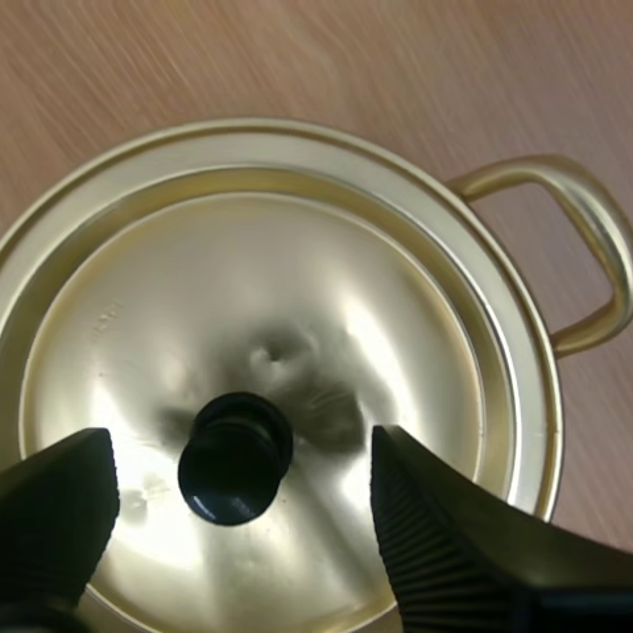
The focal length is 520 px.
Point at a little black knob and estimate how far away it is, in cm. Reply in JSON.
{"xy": [234, 458], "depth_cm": 11.4}
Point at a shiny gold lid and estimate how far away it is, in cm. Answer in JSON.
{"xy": [263, 303], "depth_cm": 14.3}
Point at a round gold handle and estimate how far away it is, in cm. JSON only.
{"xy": [615, 244], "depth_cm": 11.2}
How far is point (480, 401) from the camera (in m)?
0.142
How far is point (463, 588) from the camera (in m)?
0.069
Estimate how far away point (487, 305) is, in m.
0.137
